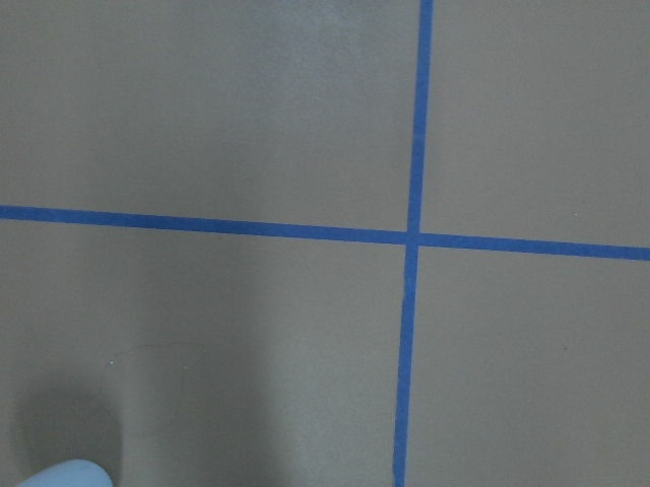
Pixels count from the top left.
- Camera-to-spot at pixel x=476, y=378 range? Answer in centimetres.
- 37 cm
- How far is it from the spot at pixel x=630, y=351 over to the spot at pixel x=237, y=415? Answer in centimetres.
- 31 cm
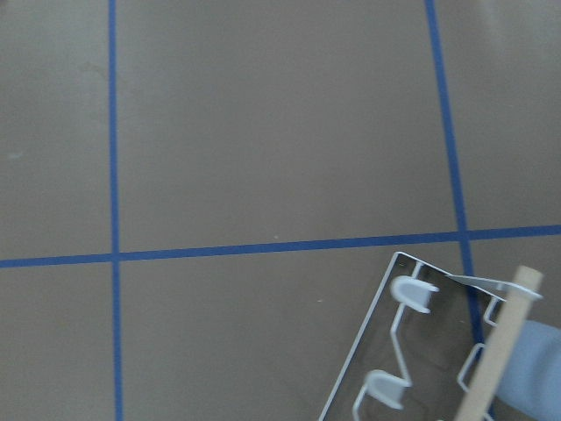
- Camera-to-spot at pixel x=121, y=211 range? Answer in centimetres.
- 50 cm
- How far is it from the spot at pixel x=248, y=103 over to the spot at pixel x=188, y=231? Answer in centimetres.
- 17 cm
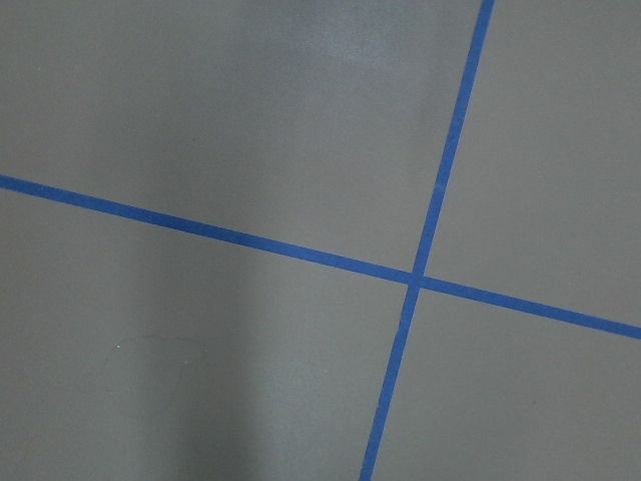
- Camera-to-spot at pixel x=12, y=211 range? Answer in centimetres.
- 36 cm
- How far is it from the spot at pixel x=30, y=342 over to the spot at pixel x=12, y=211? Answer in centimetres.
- 10 cm
